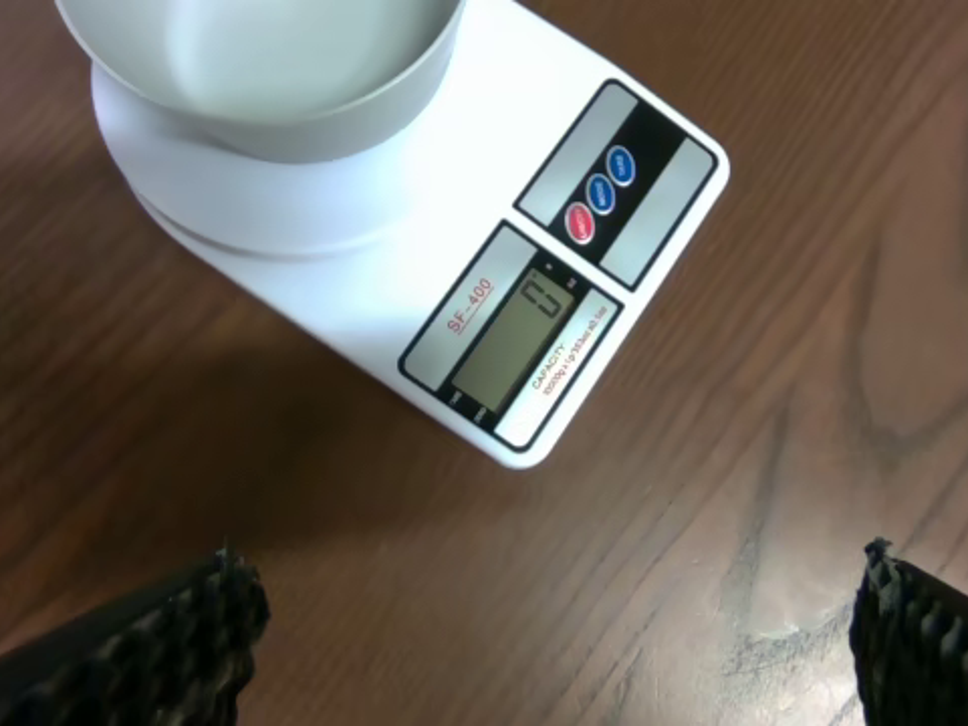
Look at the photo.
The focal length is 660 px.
At its longest, the display at (533, 311) measures roughly 2 inches.
The z-distance from the camera to the display at (533, 311) is 9 inches.
